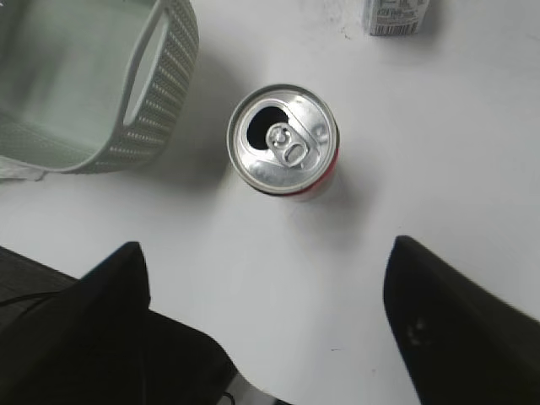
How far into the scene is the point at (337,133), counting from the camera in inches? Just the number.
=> 7.4
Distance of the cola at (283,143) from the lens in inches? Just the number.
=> 7.4
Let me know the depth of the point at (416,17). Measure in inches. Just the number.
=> 11.4
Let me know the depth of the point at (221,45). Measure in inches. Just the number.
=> 13.5
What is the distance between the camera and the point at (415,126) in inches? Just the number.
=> 12.3
